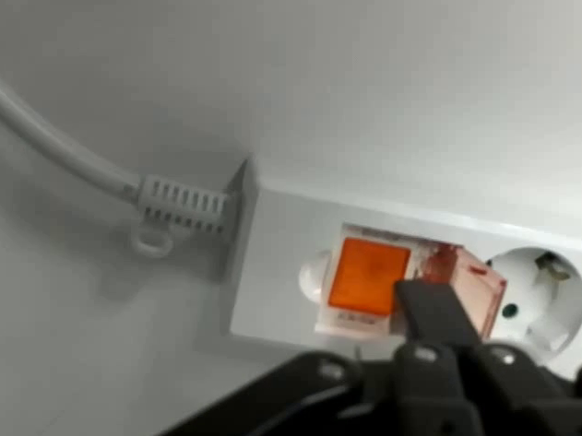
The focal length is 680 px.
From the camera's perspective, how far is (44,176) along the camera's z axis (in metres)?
0.215

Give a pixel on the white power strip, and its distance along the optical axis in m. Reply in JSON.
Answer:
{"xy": [274, 284], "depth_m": 0.193}

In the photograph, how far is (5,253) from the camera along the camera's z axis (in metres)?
0.221

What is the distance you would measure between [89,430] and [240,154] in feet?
0.377

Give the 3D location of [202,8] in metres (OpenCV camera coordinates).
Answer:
(-0.026, -0.062, 0.205)

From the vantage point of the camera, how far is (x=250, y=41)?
209 mm

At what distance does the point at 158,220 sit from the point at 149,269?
2.2cm

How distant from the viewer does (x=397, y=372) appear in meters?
0.121

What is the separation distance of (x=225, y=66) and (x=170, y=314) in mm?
85

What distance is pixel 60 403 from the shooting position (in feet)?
0.779

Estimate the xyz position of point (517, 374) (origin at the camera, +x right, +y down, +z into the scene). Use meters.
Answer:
(0.041, 0.028, 0.119)

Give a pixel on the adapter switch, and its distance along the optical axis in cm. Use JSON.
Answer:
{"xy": [370, 275], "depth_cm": 19.8}

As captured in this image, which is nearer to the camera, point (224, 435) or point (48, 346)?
point (224, 435)

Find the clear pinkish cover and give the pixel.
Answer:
(475, 288)

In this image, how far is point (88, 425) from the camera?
0.241m

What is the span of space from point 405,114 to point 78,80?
0.102 metres

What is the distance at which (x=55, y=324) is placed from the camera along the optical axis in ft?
0.751

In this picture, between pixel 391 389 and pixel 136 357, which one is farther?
pixel 136 357

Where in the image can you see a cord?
(5,106)

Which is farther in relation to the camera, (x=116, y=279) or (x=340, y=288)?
(x=116, y=279)

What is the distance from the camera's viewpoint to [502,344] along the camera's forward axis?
0.129 m
